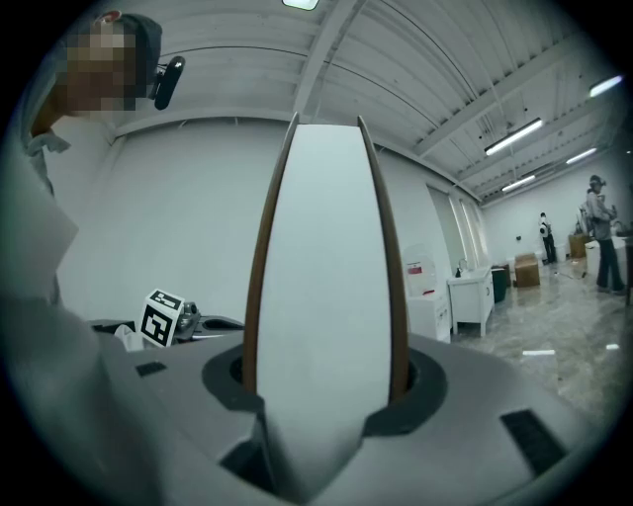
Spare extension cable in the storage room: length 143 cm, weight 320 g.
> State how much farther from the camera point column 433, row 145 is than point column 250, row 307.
142.6 cm
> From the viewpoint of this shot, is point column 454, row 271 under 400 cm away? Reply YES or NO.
YES
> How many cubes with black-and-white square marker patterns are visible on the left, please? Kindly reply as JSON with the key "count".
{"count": 1}
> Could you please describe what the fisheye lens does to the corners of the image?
They are dark and blacked out.
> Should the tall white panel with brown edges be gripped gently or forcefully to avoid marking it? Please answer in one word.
Gently
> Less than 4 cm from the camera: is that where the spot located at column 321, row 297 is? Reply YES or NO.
NO
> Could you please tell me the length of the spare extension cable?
143 cm
